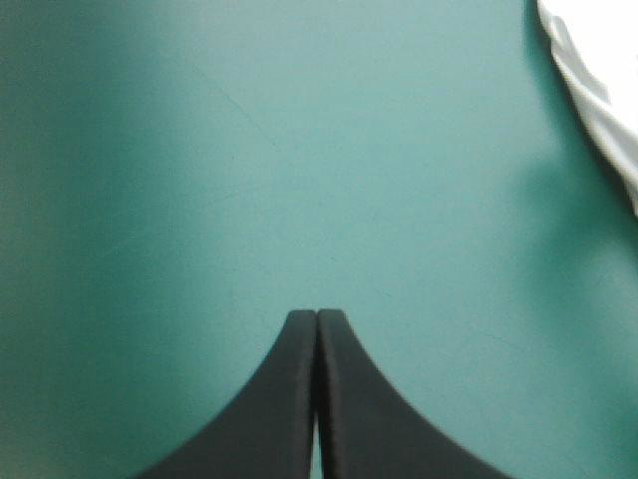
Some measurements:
From the hand's current position, the T-shirt at (603,90) is to the right.
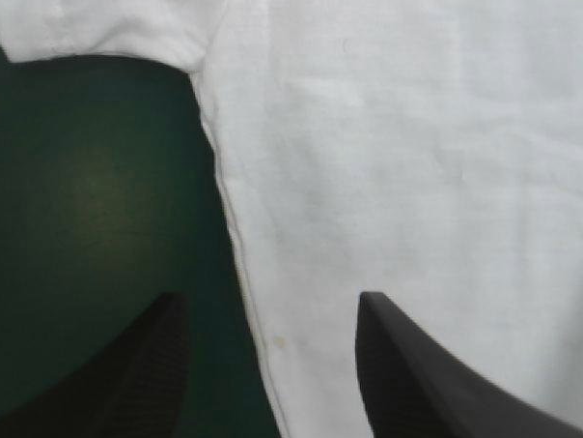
From the hand's current position, the teal-green cover at (82,186) is to the left.
